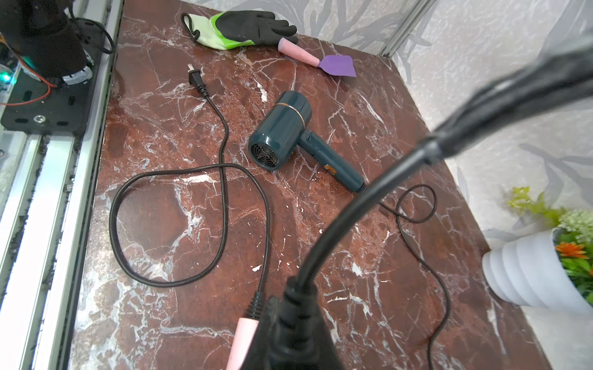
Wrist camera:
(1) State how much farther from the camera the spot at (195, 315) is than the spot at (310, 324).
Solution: Estimated 16.3 centimeters.
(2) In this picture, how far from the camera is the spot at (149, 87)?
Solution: Approximately 32.5 centimeters.
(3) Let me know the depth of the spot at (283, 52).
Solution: Estimated at 46.0 centimeters.
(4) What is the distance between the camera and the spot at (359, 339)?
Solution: The depth is 28.3 centimeters.
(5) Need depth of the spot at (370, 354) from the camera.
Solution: Estimated at 28.1 centimeters.
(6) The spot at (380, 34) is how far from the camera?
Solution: Depth: 67.1 centimeters.
